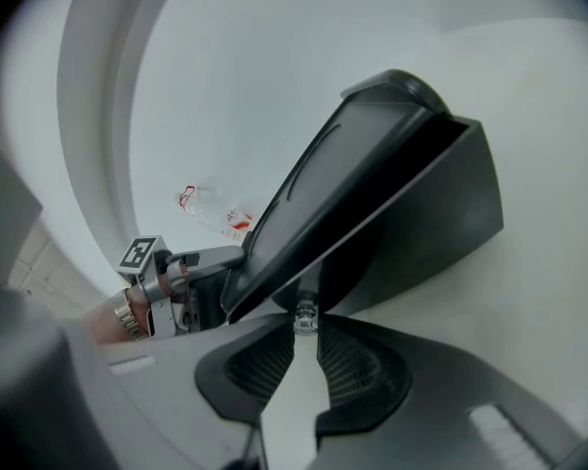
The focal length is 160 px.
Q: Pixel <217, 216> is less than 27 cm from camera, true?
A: no
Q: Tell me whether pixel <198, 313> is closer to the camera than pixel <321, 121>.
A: yes
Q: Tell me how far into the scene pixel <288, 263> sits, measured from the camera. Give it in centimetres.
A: The camera is separated from pixel <288, 263> by 10.4 cm.
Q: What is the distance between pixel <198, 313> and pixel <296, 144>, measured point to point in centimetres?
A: distance from pixel <198, 313> to pixel <296, 144> is roughly 38.0 cm
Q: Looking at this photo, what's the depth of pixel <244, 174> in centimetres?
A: From the lens, pixel <244, 174> is about 41.0 cm away.
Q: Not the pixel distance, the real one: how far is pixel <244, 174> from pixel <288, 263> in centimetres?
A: A straight line from pixel <244, 174> to pixel <288, 263> would be 37.9 cm long.
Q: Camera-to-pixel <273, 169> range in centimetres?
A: In this image, the depth of pixel <273, 169> is roughly 39.5 cm.
